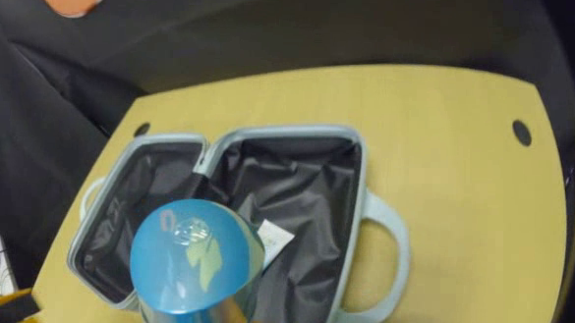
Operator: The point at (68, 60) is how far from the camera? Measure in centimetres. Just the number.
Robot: 56.9
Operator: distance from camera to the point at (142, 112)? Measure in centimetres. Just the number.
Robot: 68.3
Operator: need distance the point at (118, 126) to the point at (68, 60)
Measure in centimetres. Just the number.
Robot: 22.1
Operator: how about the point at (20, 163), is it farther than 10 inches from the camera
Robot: yes
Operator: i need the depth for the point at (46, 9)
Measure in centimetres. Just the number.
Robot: 46.8
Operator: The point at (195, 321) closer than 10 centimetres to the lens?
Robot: yes
